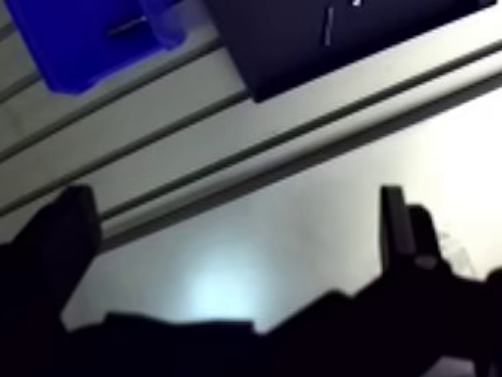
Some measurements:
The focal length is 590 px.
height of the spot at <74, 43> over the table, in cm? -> Approximately 2.3 centimeters
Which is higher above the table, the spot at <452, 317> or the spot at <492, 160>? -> The spot at <452, 317>
